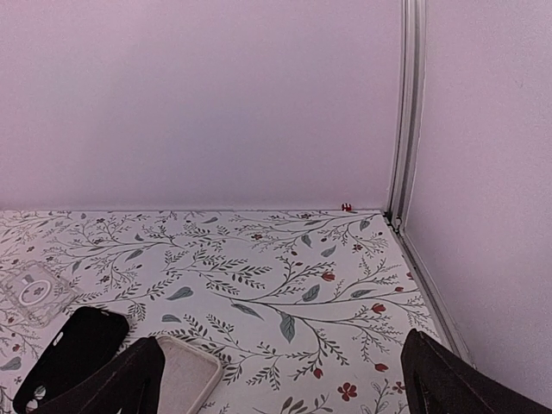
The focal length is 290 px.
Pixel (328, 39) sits 39 cm from the camera.
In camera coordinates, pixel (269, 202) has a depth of 52 cm.
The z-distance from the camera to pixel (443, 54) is 31 cm.
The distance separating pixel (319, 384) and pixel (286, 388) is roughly 3 cm.
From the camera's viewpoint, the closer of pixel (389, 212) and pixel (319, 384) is pixel (319, 384).
